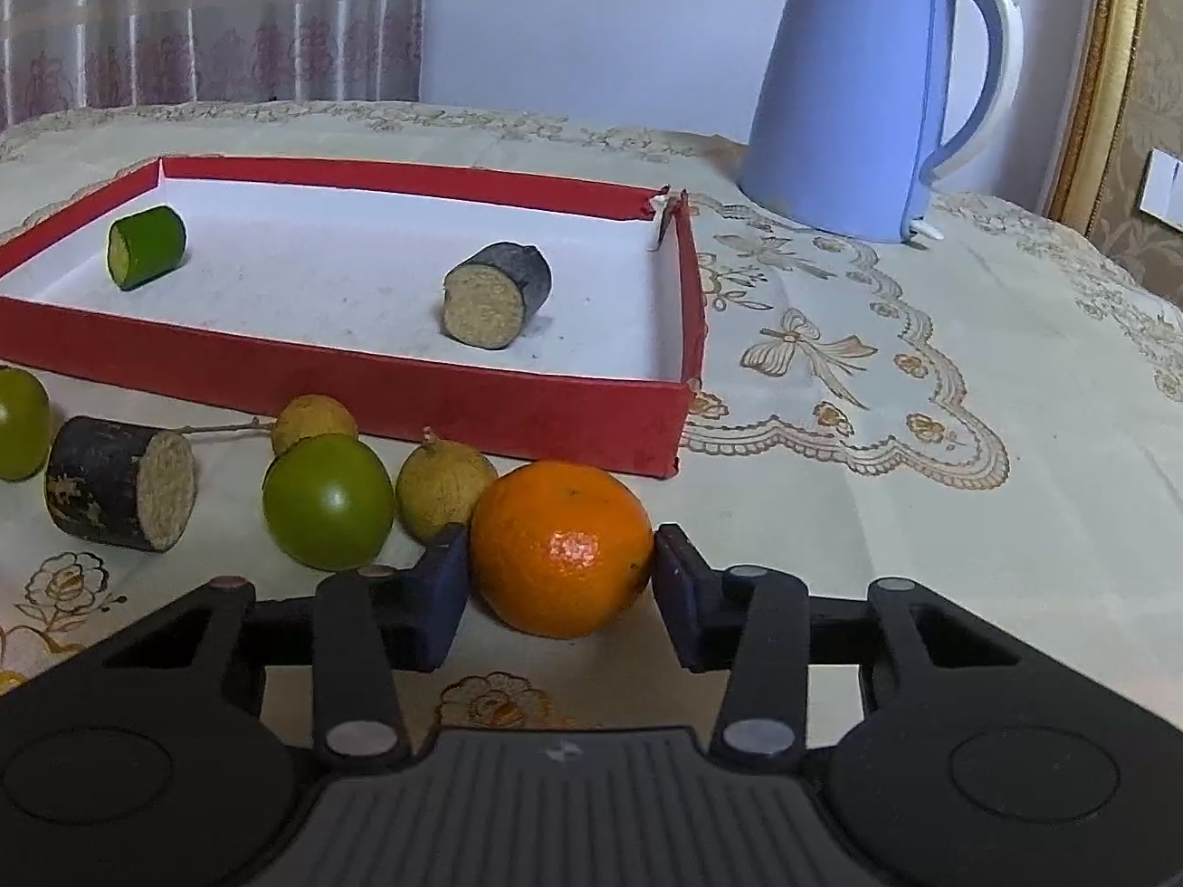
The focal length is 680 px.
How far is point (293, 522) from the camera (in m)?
0.15
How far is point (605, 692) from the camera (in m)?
0.14
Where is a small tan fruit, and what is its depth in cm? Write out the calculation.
Location: (443, 488)
Endpoints: (409, 534), (467, 444)
Apparent size = √((467 - 409)² + (534 - 444)²) = 107 px
Actual size ≈ 2.8 cm
Distance = focal length · actual size / apparent size = 680 · 2.8 / 107 = 17.8 cm
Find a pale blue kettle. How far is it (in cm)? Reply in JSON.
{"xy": [867, 88], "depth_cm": 40.5}
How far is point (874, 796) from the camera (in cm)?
4.5
